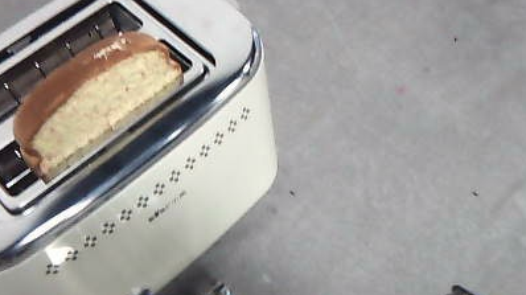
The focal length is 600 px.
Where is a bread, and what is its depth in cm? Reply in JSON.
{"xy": [123, 74], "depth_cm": 34.5}
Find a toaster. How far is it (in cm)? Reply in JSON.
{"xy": [58, 249], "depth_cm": 36.1}
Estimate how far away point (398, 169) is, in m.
0.563
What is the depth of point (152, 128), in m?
0.376
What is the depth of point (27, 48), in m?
0.418
